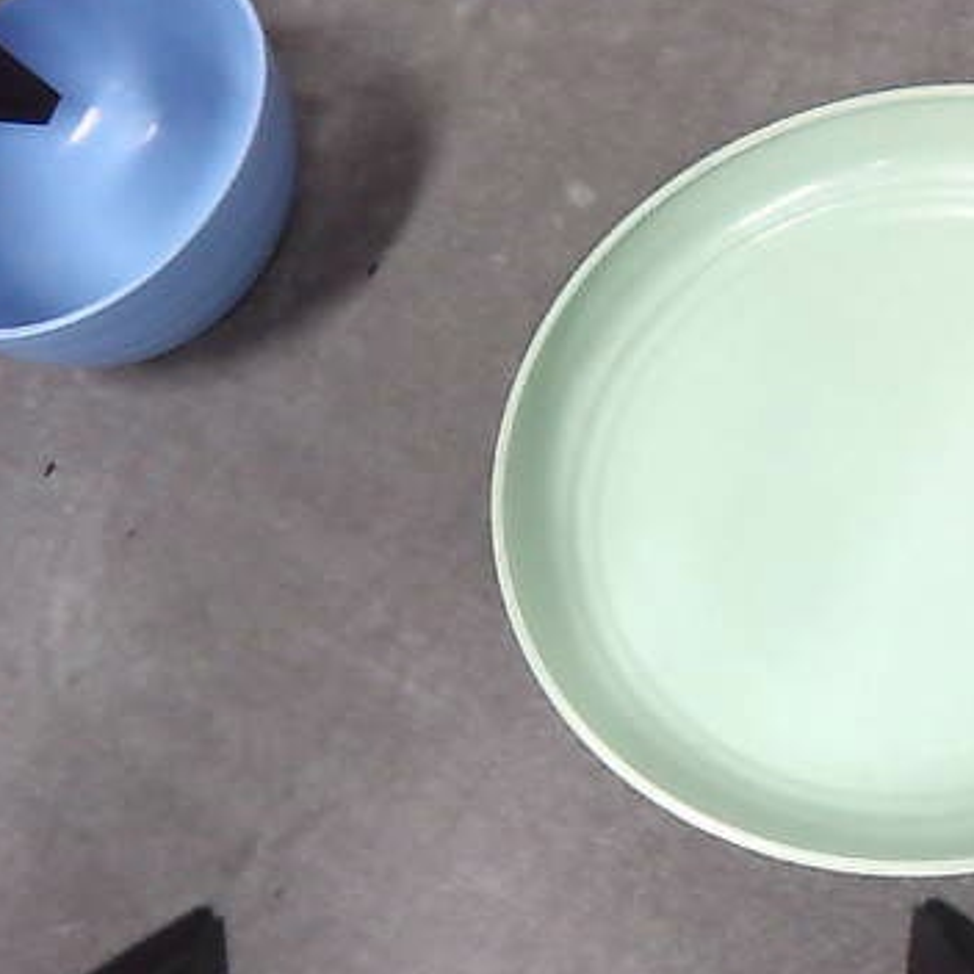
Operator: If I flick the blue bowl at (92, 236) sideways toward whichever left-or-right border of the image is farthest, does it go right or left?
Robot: right
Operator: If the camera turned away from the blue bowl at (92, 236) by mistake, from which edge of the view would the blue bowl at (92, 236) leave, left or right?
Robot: left
